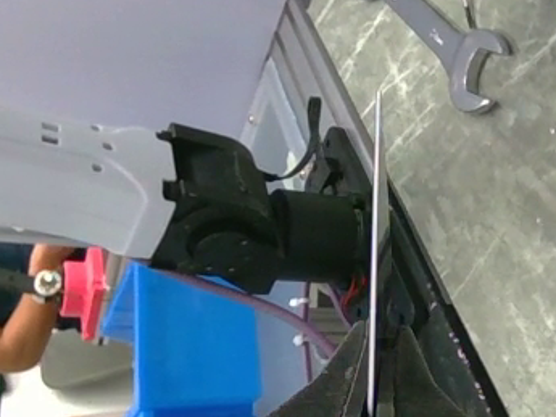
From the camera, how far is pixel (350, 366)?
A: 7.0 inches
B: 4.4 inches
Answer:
B
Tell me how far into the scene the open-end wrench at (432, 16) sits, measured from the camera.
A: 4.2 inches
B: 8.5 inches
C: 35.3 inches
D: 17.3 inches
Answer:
D
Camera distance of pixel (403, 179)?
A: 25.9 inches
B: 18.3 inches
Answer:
B
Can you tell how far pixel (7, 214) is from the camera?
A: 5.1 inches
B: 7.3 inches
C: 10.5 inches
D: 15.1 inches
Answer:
D
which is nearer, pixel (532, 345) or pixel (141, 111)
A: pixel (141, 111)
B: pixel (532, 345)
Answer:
B
